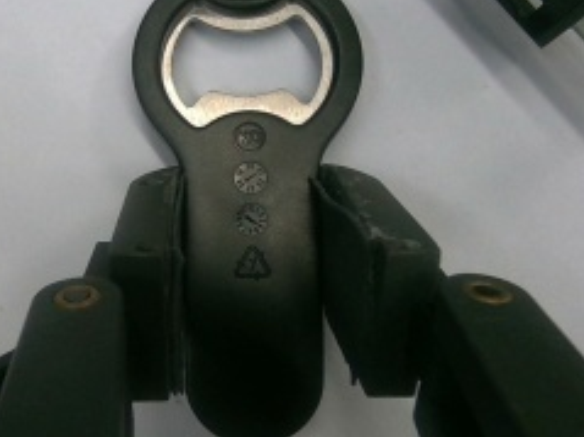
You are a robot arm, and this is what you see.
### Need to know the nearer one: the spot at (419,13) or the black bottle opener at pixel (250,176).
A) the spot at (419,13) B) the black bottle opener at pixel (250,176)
B

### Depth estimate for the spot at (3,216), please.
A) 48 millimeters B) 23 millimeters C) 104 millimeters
C

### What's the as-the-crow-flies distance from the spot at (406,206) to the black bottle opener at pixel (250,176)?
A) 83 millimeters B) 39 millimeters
B

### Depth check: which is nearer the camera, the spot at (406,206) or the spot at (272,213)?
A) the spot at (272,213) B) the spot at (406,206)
A

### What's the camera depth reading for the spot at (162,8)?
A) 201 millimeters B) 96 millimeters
B

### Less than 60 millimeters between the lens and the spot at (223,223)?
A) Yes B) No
B

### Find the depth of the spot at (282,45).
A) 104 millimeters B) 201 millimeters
A

